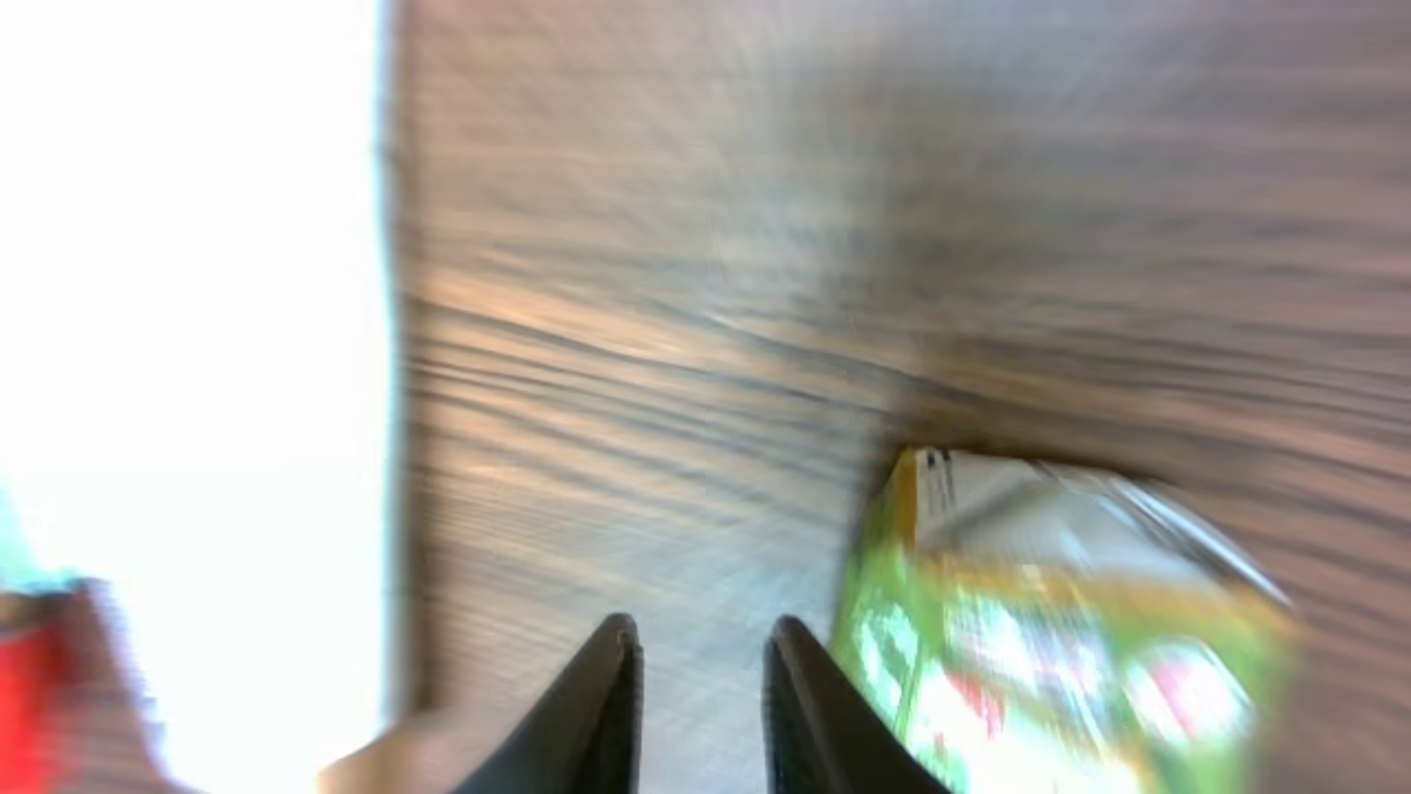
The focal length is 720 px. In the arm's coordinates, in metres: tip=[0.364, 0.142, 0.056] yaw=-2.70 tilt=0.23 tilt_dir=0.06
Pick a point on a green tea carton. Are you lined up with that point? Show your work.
Green tea carton: at (1065, 636)
Where the gripper would land: (765, 459)
Error right in the picture ≈ 0.056 m
Error up in the picture ≈ -0.014 m
Picture right, in the arm's axes = (cos(yaw), sin(yaw)) = (cos(-2.70), sin(-2.70)) = (-0.904, -0.427)
Picture up, in the arm's axes = (-sin(yaw), cos(yaw)) = (0.427, -0.904)
Move = error right × picture right + error up × picture up = 0.056 × (-0.904, -0.427) + (-0.014) × (0.427, -0.904) = (-0.057, -0.011) m
Target = tip + move = (0.364, 0.142) + (-0.057, -0.011) = (0.307, 0.131) m
Distance to move = √((-0.057)² + (-0.011)²) = 0.058 m
Lined up (within 0.02 m)? 0.058 ≥ 0.02, so no
